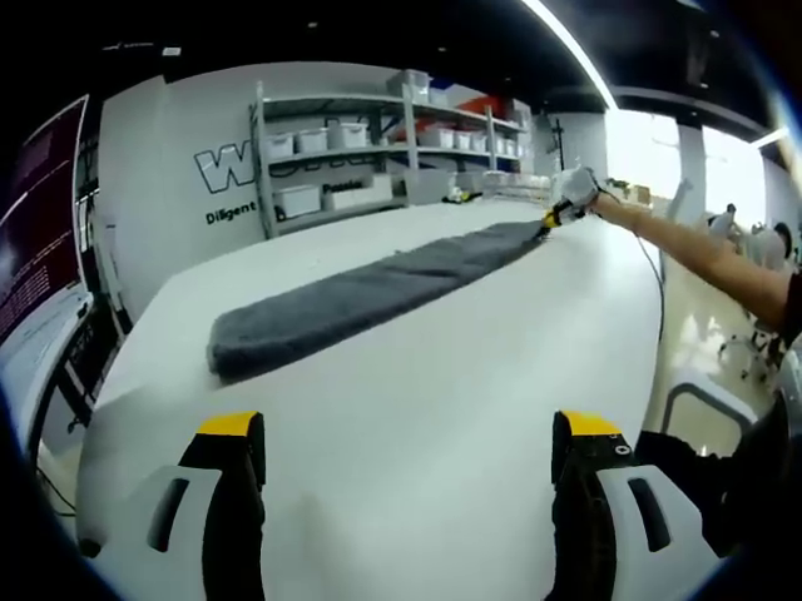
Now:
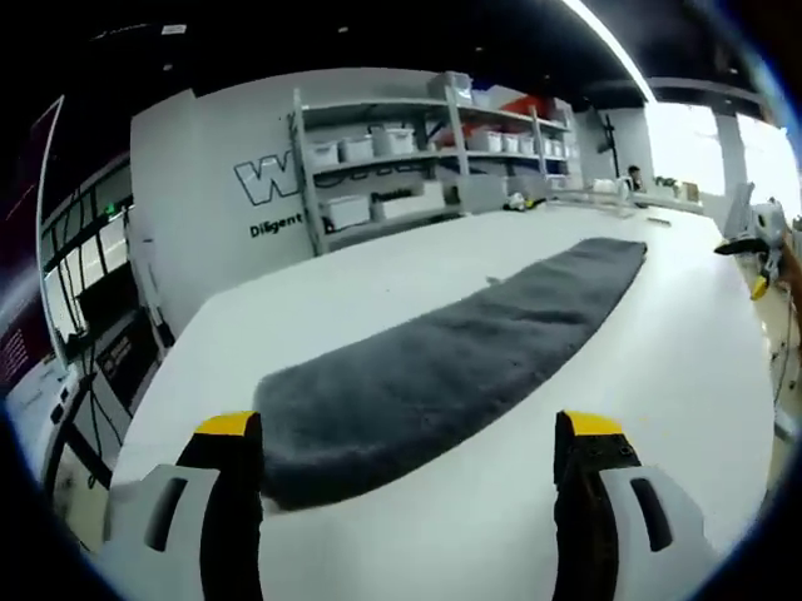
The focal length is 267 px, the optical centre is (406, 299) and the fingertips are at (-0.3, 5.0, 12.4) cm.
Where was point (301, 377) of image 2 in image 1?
[247, 312]
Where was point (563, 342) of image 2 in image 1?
[433, 287]
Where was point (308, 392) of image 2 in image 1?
[251, 319]
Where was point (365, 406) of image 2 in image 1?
[286, 324]
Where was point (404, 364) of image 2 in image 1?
[317, 302]
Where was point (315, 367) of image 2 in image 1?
[257, 307]
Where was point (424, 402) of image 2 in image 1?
[325, 321]
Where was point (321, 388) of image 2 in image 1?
[260, 316]
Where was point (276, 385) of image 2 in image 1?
[228, 318]
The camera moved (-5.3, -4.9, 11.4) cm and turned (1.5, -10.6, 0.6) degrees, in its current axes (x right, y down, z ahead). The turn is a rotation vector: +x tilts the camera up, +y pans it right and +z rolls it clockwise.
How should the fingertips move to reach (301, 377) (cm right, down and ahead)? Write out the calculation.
In image 1: (247, 312)
Lens distortion: too large to triangulate
Depth by eye: about 24.8 cm
Right of the camera: about -10.7 cm
Down from the camera: about 8.0 cm
From the fingertips = (right, down, depth) - fingertips = (-10.7, 8.0, 24.8) - (-0.3, 5.0, 12.4) = (-10.4, 3.0, 12.4) cm
If I closed now, would that point be between the fingertips? no
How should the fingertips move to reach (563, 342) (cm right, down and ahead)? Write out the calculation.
In image 1: (433, 287)
Lens distortion: too large to triangulate
Depth by eye: about 22.4 cm
Right of the camera: about 15.2 cm
Down from the camera: about 4.2 cm
From the fingertips = (right, down, depth) - fingertips = (15.2, 4.2, 22.4) - (-0.3, 5.0, 12.4) = (15.5, -0.8, 10.0) cm
If I closed now, would that point be between the fingertips? no
